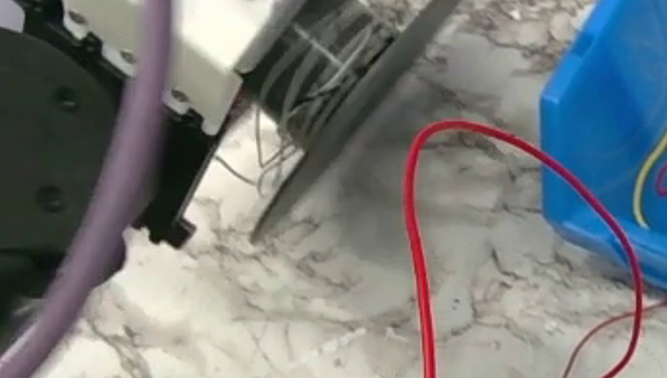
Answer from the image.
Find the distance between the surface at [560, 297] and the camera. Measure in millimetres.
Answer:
Close to 444 millimetres.
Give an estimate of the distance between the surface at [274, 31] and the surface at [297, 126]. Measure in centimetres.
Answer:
Roughly 16.3 centimetres.
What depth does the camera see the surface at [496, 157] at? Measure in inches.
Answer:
20.0 inches or so.
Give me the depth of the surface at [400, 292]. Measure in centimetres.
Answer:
The camera is 50.4 centimetres from the surface at [400, 292].
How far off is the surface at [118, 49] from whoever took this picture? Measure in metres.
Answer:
It's roughly 0.283 metres from the lens.
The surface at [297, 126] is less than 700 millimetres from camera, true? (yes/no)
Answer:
Yes.
